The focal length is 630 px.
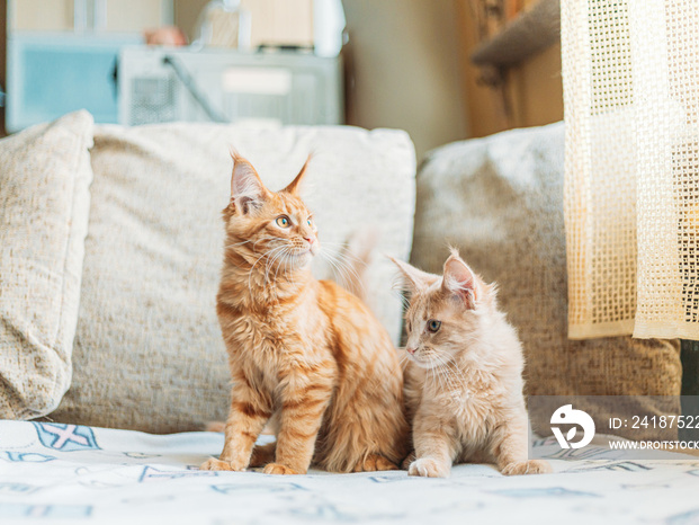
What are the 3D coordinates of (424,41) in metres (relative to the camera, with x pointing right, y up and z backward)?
(0.29, 0.86, -2.43)

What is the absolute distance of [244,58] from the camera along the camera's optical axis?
299 centimetres

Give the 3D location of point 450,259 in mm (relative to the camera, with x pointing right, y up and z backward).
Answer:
(165, 5, -1017)

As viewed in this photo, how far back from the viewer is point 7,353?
3.84ft

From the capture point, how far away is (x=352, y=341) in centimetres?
111

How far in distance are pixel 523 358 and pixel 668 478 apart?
1.24ft

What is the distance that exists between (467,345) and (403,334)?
389 mm

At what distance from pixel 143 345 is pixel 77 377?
0.49ft

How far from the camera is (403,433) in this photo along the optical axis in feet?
3.73

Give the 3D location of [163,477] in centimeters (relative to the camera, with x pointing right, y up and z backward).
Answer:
(-27, -31, -90)

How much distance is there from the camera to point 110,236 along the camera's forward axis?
4.57 feet

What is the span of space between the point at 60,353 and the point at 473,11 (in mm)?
1833

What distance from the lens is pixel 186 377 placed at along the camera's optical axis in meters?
1.33

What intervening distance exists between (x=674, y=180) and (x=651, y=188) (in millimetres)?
38

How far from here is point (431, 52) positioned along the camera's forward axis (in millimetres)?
2429

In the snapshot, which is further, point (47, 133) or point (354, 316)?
point (47, 133)

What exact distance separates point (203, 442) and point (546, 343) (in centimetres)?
73

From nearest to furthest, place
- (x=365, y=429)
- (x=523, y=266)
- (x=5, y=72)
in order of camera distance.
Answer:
(x=365, y=429) → (x=523, y=266) → (x=5, y=72)

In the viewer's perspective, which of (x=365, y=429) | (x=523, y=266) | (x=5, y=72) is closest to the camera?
(x=365, y=429)

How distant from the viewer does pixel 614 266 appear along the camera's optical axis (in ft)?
3.93

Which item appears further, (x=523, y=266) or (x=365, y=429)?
(x=523, y=266)

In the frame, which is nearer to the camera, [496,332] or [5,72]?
[496,332]

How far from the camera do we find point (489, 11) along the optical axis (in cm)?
211
